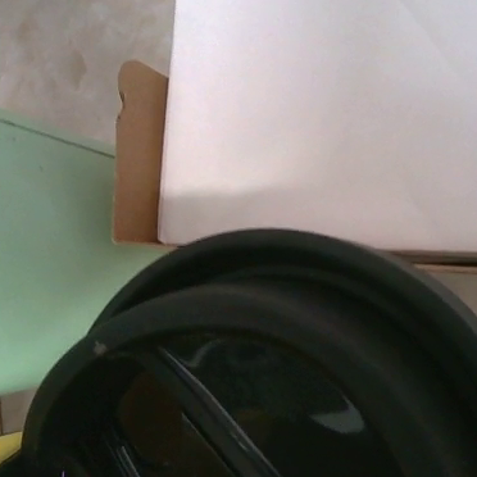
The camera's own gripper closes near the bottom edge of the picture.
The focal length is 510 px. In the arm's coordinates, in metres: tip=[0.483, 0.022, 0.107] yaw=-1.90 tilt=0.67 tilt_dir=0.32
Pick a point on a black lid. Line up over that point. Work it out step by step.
Black lid: at (286, 416)
Going straight down, the gripper lands at: (302, 457)
Error right in the image ≈ 0.009 m, ignoring height (the point only appears left of the landing spot because of the viewpoint)
Error up in the image ≈ 0.014 m
Image right, in the arm's axes = (cos(yaw), sin(yaw)) = (cos(-1.90), sin(-1.90)) = (-0.323, -0.946)
Image up, in the arm's axes = (-sin(yaw), cos(yaw)) = (0.946, -0.323)
Move = error right × image right + error up × image up = 0.009 × (-0.323, -0.946) + 0.014 × (0.946, -0.323) = (0.010, -0.013) m
Target = tip + move = (0.483, 0.022) + (0.010, -0.013) = (0.493, 0.009) m
Distance to move = √(0.010² + (-0.013)²) = 0.016 m
Lined up to begin with (within 0.02 m)? 0.016 < 0.02, so yes
